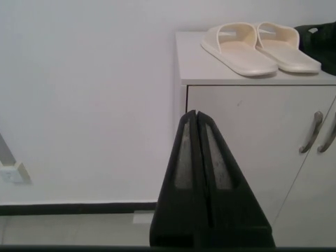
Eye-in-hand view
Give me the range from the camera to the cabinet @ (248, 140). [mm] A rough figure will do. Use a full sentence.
The estimated depth of the cabinet @ (248, 140) from the camera is 452 mm.
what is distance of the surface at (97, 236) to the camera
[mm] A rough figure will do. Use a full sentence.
The z-distance from the camera to the surface at (97, 236) is 1002 mm.
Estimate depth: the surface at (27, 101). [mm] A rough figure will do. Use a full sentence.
Measured from the camera, the surface at (27, 101) is 740 mm away.
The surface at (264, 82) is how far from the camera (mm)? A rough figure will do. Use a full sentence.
The distance between the lens and the surface at (264, 82) is 379 mm.
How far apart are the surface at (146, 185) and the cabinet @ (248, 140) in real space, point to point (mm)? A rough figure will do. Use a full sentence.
As the crow flies, the surface at (146, 185) to the cabinet @ (248, 140) is 631 mm.
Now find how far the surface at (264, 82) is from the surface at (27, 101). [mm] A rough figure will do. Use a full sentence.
In the real scene, the surface at (27, 101) and the surface at (264, 82) are separated by 708 mm, point to point.
